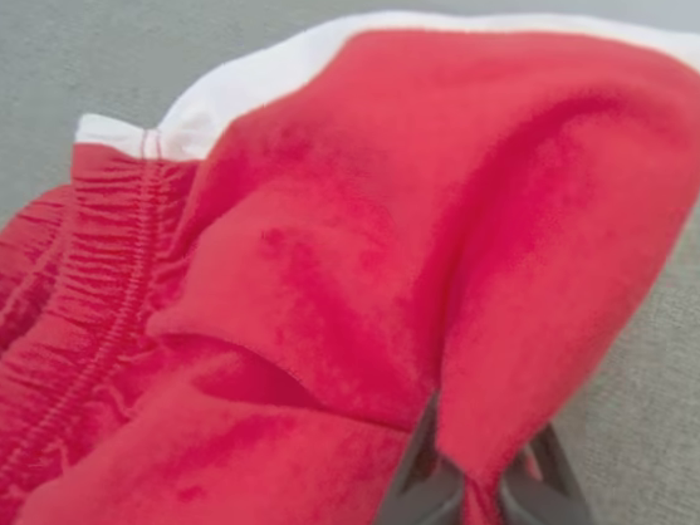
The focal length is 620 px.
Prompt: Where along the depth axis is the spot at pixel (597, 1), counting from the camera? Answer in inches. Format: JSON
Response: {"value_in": 14.2}

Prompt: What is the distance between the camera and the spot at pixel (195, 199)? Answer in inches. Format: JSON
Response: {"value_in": 6.5}

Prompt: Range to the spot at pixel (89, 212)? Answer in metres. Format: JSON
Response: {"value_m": 0.170}

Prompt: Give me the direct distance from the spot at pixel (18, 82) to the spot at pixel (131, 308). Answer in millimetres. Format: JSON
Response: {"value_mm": 107}

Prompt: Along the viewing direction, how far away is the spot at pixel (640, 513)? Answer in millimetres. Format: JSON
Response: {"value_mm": 122}

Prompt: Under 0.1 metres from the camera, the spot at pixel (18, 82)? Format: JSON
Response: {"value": false}

